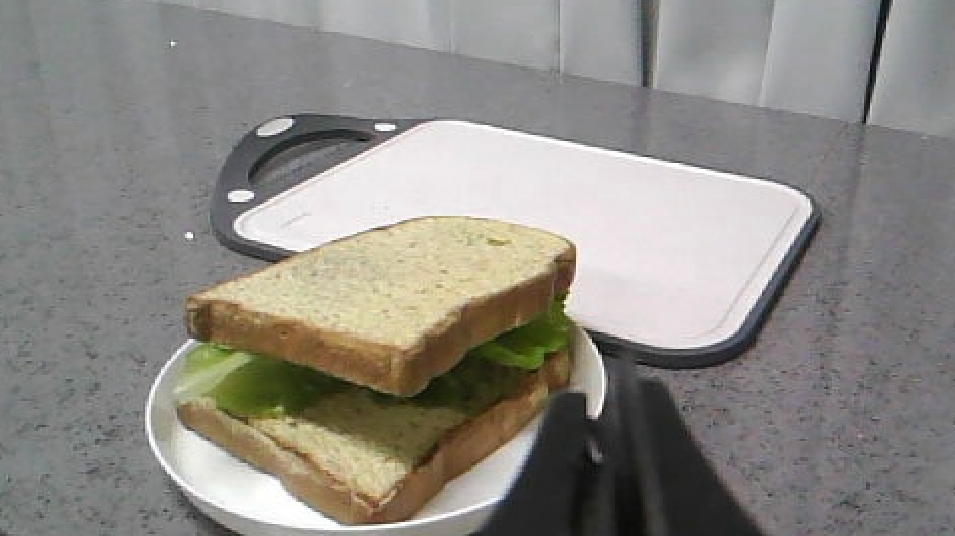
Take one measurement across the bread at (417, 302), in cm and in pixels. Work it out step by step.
Physical size: about 13.7 cm
Endpoints: (264, 354), (576, 250)
Apparent size = sqrt((576 - 264)^2 + (354 - 250)^2) = 329 px
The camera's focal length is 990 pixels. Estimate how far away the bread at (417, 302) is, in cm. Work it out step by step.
Depth = focal length * physical size / apparent size = 990 * 13.7 / 329 = 41.2 cm
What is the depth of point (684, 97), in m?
0.870
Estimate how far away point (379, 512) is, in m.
0.345
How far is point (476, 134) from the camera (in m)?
0.734
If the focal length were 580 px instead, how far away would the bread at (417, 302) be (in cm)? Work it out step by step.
Depth = focal length * physical size / apparent size = 580 * 13.7 / 329 = 24.2 cm
